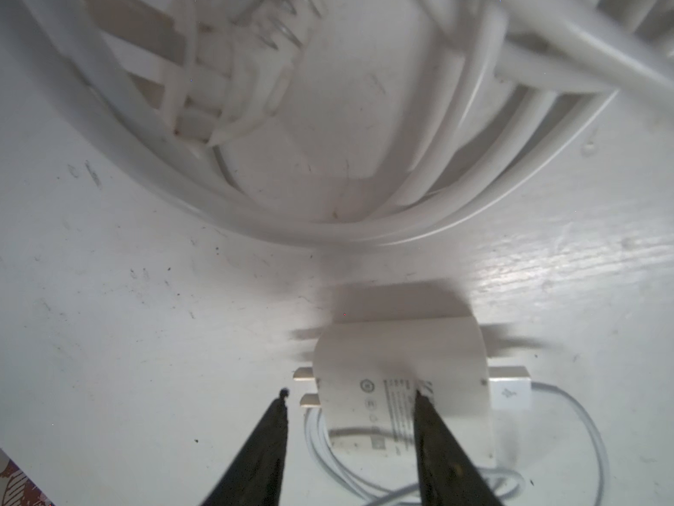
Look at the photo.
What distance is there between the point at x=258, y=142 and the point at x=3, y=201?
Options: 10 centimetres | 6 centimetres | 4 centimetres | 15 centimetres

15 centimetres

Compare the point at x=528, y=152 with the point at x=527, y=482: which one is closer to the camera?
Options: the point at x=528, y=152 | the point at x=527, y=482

the point at x=528, y=152

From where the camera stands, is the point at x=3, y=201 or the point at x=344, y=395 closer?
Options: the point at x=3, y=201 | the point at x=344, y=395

the point at x=344, y=395

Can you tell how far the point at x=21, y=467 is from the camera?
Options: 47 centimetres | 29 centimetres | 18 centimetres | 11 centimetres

29 centimetres

